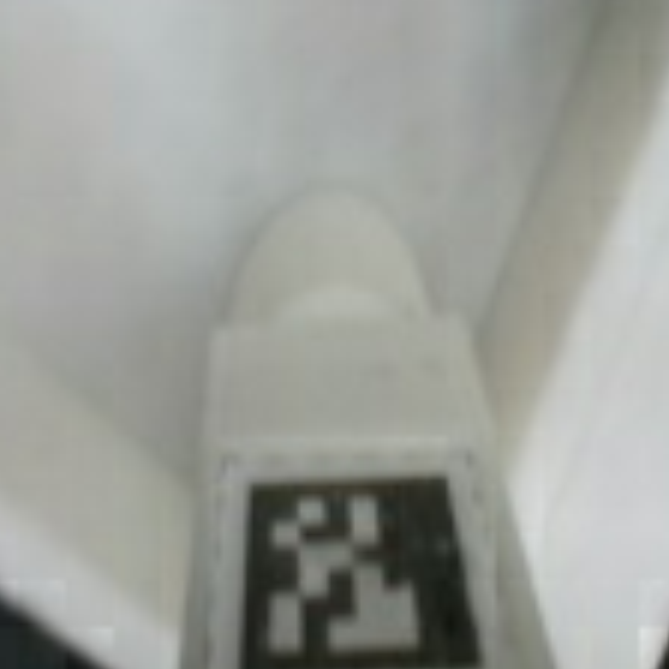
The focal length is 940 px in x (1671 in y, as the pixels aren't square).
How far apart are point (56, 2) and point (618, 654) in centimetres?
9.3

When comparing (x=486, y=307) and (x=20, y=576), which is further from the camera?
(x=486, y=307)

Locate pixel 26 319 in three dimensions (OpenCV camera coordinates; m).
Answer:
(-0.046, -0.001, 0.140)

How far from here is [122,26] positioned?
0.13 metres

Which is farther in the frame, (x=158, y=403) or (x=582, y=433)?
(x=158, y=403)

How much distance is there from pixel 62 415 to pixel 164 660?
2.7 centimetres

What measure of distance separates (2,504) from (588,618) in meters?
0.08

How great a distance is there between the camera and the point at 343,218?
0.448ft

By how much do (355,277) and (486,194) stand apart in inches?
0.94

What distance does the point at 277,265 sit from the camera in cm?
13.4

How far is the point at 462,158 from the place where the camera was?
14.0 cm

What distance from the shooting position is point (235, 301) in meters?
0.14

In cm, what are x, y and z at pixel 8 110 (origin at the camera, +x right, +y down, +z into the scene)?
(-4.6, -1.8, 13.4)

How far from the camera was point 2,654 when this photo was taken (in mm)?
153

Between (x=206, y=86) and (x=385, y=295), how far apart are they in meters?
0.03

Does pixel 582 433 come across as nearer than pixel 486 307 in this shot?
Yes

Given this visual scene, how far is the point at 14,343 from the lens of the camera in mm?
140

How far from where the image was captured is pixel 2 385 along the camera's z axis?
13.5cm

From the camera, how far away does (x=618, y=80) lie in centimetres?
12.9

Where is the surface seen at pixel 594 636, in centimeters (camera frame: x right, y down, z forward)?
(3.6, 2.3, 13.0)

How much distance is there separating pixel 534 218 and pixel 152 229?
0.06 metres
